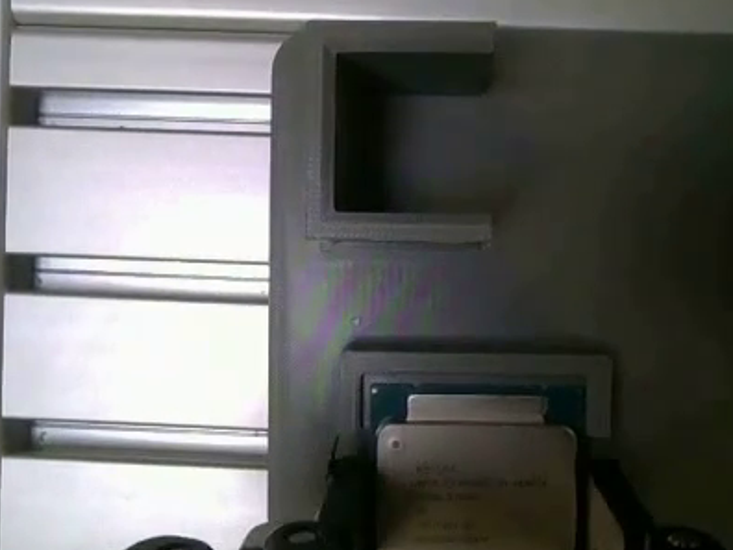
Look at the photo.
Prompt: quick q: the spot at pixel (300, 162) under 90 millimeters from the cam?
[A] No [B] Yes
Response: A

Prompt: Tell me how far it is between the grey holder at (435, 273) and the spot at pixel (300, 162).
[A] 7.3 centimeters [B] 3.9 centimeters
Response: B

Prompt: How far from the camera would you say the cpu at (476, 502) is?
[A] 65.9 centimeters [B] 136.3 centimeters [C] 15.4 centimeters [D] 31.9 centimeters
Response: C

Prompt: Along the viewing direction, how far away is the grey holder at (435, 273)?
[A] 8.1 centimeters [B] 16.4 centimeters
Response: B

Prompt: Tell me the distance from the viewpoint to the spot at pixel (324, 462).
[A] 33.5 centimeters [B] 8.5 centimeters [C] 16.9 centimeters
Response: C

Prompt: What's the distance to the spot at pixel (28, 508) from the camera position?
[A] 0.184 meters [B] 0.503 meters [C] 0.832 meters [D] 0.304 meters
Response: A

